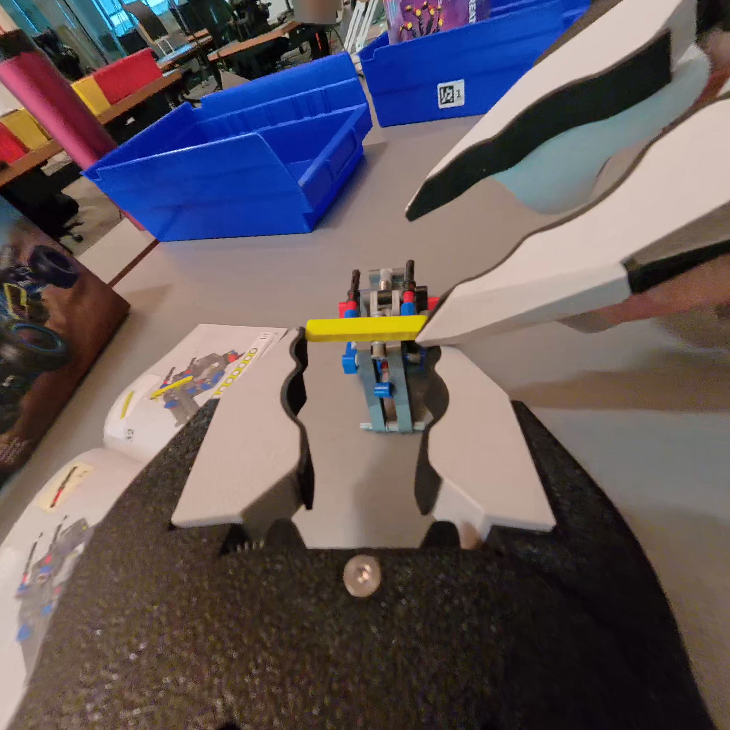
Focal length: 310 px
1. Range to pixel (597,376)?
Roughly 16.9 centimetres.
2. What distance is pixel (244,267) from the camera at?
Roughly 34.3 centimetres.
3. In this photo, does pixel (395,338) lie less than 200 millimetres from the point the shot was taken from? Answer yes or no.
Yes.
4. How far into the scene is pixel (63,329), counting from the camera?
Roughly 28.4 centimetres.
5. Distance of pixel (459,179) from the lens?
Roughly 13.1 centimetres.
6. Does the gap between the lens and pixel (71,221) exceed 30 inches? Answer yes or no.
Yes.
